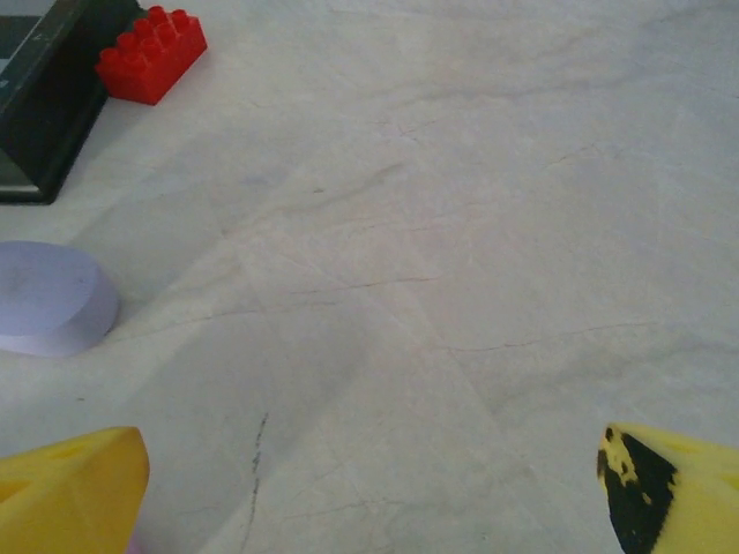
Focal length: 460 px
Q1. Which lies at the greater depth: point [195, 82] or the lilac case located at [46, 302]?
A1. point [195, 82]

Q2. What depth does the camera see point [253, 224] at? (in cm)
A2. 21.3 cm

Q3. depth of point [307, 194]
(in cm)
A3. 22.2 cm

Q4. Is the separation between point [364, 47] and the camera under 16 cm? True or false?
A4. false

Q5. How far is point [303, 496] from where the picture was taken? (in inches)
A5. 5.9 in

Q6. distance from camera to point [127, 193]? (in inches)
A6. 8.9 in

